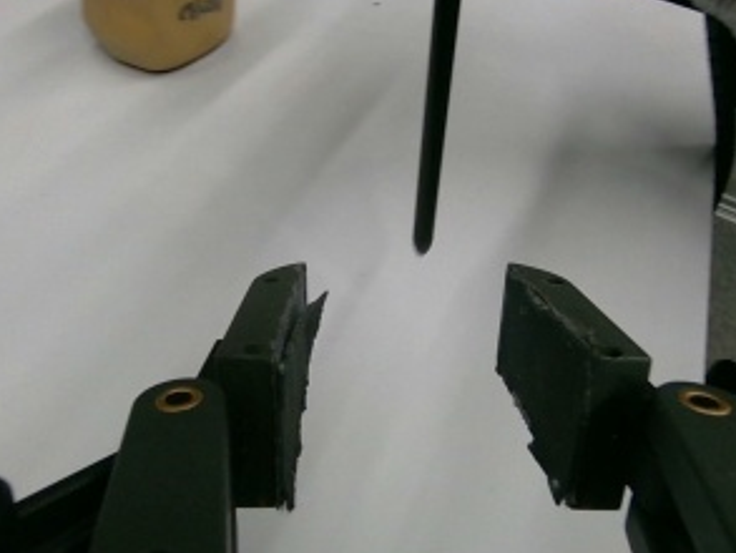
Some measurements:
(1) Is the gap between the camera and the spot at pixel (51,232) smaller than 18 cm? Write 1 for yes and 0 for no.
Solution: 0
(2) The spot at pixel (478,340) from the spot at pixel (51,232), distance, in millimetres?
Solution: 193
